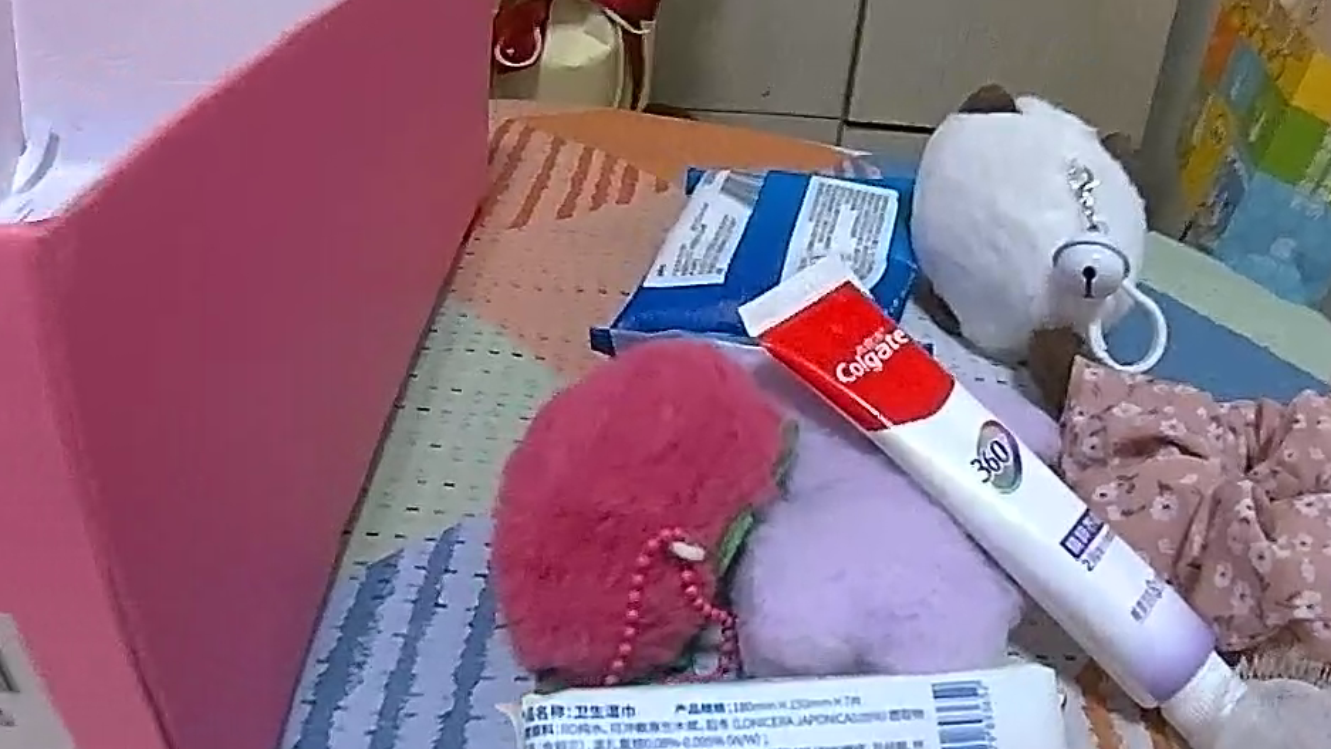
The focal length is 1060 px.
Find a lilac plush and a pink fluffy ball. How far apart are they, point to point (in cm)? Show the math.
Lilac plush: at (860, 576), depth ≈ 19.5 cm
Pink fluffy ball: at (662, 441), depth ≈ 18.7 cm
Difference across the image ≈ 4.3 cm
Depth difference = 19.5 - 18.7 = 0.8 cm
Distance = √(difference across the image² + depth difference²) = √(4.3² + 0.8²) = 4.4 cm
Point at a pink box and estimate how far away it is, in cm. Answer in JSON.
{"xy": [54, 262], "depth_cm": 8.5}
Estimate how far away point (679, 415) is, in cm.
19.0
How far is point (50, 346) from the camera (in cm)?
8.8
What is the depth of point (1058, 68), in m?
1.03
